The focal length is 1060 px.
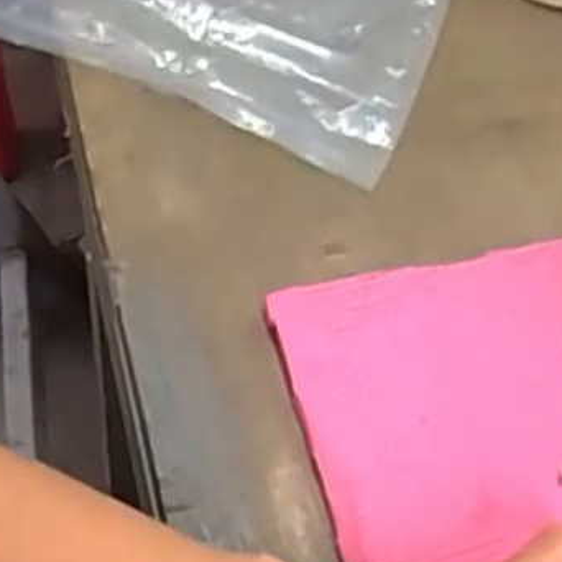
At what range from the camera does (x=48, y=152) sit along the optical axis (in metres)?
1.237

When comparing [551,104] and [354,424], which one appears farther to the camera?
[551,104]

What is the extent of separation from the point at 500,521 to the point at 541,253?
0.387ft

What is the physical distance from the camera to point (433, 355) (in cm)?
43.1

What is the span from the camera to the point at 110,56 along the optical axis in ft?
1.645

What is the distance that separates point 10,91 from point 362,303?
3.162 ft

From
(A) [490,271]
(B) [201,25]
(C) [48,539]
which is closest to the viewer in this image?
(C) [48,539]

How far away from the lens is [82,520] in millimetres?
331

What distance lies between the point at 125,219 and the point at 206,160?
1.80 inches

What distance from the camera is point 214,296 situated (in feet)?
1.454

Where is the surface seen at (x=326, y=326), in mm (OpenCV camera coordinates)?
(18, 17, 428)

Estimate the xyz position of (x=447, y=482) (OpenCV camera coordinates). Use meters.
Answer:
(0.061, 0.073, 0.408)

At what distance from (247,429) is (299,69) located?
181 mm

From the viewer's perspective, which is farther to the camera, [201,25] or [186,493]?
[201,25]

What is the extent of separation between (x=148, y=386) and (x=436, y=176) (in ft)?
0.538

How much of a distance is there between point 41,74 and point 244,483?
0.969 metres

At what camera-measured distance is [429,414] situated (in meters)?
0.419

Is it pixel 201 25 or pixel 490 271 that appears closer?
pixel 490 271

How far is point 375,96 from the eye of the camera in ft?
1.637

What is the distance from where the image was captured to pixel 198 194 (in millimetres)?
465

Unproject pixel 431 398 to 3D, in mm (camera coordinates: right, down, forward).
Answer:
(58, 45, 423)

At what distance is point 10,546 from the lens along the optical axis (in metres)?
0.322

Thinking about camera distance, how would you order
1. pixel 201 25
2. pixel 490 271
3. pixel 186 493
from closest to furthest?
pixel 186 493 < pixel 490 271 < pixel 201 25
